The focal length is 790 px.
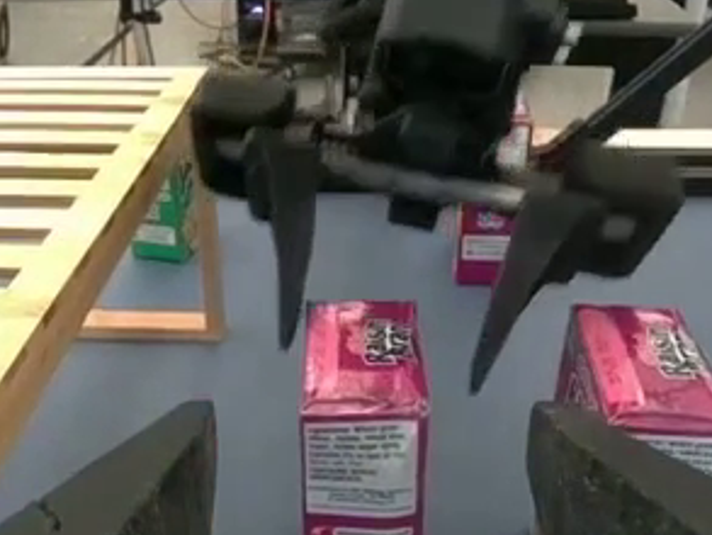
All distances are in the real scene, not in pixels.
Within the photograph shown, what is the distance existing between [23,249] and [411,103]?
0.15 meters

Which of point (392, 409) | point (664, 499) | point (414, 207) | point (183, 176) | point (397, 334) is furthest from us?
point (183, 176)

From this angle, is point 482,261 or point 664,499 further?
point 482,261

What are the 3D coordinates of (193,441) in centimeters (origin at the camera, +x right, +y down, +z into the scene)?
(-1.9, 2.0, 8.9)

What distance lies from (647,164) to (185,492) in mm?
264

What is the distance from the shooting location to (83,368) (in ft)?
1.54

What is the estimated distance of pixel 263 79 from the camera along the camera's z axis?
32.0 centimetres

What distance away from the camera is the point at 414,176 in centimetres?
32.3

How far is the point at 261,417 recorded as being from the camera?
1.419 ft

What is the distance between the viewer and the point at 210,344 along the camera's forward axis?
1.619ft

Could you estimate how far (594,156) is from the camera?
11.98 inches

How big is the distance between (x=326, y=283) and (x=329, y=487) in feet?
1.03

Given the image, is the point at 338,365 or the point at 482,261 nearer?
the point at 338,365

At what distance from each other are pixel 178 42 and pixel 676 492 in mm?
4743

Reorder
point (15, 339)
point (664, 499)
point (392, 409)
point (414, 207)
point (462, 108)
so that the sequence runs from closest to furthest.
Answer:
point (664, 499)
point (15, 339)
point (392, 409)
point (462, 108)
point (414, 207)

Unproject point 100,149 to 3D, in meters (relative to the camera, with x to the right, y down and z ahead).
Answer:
(-0.107, -0.049, 0.325)

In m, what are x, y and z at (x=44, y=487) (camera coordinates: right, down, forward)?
(-0.156, 0.110, 0.380)

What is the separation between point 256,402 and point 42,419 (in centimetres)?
11.9

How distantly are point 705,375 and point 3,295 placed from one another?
0.22 metres

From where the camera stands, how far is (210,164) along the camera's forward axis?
0.33 m

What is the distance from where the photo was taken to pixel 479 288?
1.845 feet

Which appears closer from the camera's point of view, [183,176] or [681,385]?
[681,385]

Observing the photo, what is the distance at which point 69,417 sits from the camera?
427 millimetres
